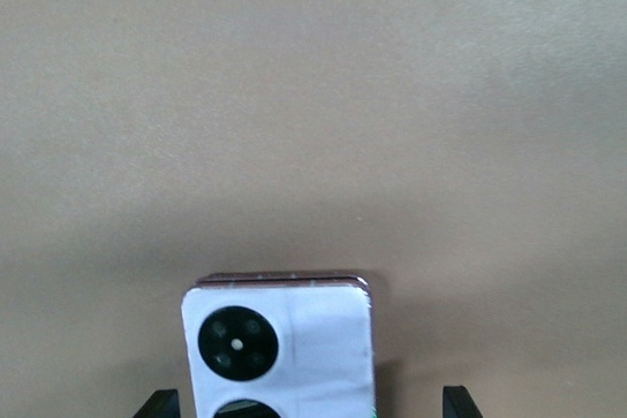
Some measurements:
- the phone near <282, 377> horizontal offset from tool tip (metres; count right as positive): -0.011
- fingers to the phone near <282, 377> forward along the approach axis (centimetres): 0.5
